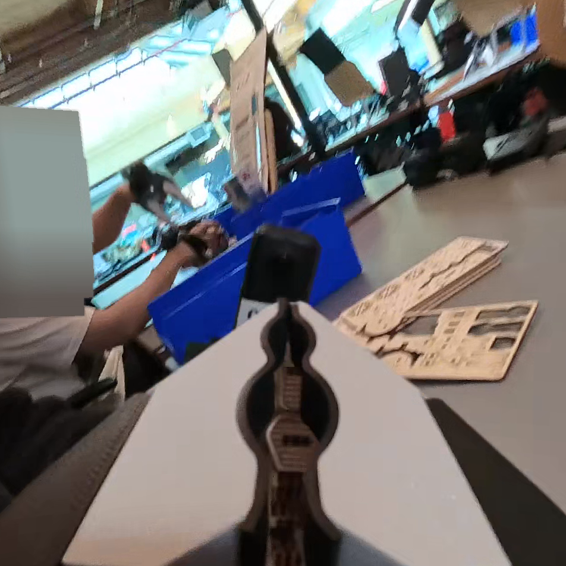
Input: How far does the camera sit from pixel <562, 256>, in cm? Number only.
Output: 42.4
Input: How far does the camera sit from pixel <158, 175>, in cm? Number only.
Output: 107.5
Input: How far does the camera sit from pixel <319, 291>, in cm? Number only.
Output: 66.3
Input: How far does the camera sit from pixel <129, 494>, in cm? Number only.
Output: 7.1
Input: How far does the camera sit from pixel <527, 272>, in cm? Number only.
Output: 43.2
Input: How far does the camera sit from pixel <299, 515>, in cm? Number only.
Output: 13.9
